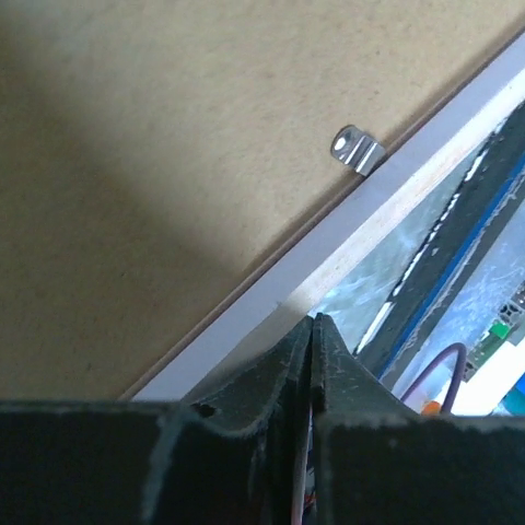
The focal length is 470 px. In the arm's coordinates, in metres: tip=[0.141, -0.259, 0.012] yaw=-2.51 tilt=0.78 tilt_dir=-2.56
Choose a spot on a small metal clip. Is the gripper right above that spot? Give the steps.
Small metal clip: pixel (360, 152)
Spot straight below the gripper: (308, 317)
Gap right in the picture ≈ 0.019 m
Gap up in the picture ≈ 0.056 m
Picture right, in the arm's axes = (cos(yaw), sin(yaw)) = (cos(-2.51), sin(-2.51)) = (-0.807, -0.590)
Picture up, in the arm's axes = (-sin(yaw), cos(yaw)) = (0.590, -0.807)
Move = gap right · picture right + gap up · picture up = 0.019 · (-0.807, -0.590) + 0.056 · (0.590, -0.807) = (0.018, -0.056) m
Target = tip + move = (0.141, -0.259) + (0.018, -0.056) = (0.159, -0.315) m
Distance to move = √(0.018² + (-0.056)²) = 0.059 m
Lined up (within 0.02 m)? 0.059 ≥ 0.02, so no
